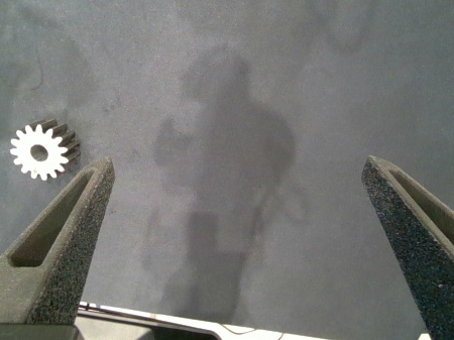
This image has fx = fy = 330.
Side to side, the width of the gear is about 5.6 cm.
From the lens, the gear is about 29.8 cm away.
